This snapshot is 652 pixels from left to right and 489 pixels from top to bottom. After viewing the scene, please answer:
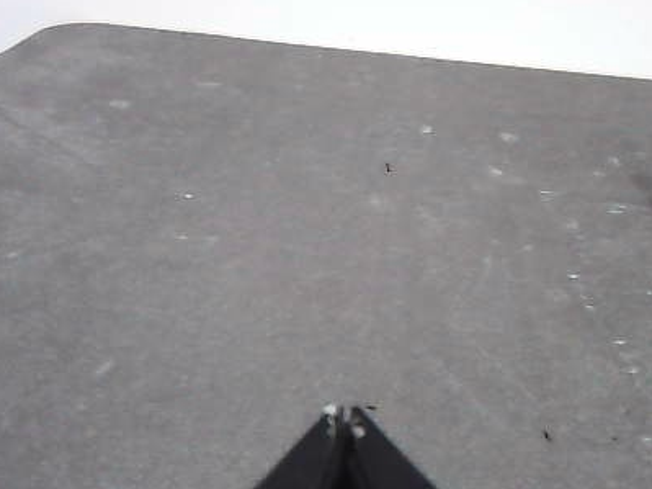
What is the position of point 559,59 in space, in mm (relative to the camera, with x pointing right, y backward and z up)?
(231, -740, 182)

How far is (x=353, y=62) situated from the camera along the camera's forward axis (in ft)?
2.324

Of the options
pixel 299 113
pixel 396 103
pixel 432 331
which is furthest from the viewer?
pixel 396 103

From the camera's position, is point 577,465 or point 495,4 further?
point 495,4

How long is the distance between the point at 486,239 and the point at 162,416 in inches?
8.85

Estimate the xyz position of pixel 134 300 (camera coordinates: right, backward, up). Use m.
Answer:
(-0.091, -0.354, -0.027)

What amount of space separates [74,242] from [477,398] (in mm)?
223

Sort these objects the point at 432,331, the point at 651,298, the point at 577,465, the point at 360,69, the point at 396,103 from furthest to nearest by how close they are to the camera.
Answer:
the point at 360,69 → the point at 396,103 → the point at 651,298 → the point at 432,331 → the point at 577,465

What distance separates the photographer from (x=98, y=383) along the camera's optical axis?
303 mm

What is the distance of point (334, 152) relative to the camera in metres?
0.524

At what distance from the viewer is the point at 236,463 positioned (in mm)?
271

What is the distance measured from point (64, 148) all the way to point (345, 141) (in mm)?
191

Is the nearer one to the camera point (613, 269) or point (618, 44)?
point (613, 269)

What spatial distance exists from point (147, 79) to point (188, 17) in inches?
5.38

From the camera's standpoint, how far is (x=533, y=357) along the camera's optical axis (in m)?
0.340

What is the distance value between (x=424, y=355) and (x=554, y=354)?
0.063 m

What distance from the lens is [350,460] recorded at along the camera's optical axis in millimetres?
107

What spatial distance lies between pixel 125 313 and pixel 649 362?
246 millimetres

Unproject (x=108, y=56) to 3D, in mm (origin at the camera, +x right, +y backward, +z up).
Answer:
(-190, -665, 164)

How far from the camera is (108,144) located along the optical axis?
50.3 centimetres

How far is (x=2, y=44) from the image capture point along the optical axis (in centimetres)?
74.6

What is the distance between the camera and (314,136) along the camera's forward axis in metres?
0.544

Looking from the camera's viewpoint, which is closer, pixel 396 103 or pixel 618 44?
pixel 396 103
